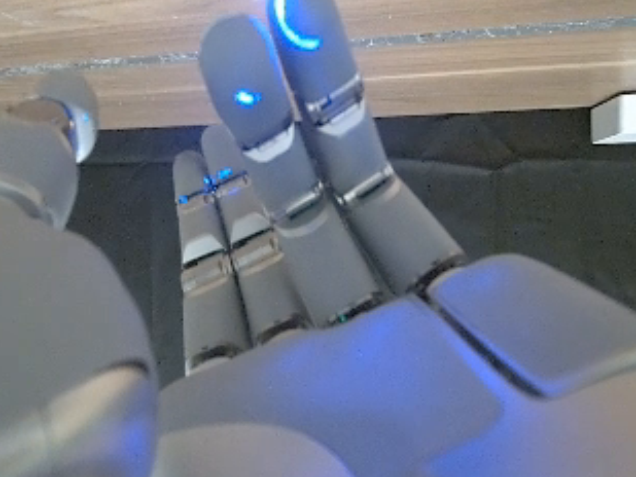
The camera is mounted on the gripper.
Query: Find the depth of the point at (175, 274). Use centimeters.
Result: Roughly 67.4 cm from the viewpoint.
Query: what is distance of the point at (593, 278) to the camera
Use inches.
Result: Close to 24.6 in.
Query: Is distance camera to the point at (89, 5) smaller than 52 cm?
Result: Yes.
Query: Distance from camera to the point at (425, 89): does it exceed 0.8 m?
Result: No.
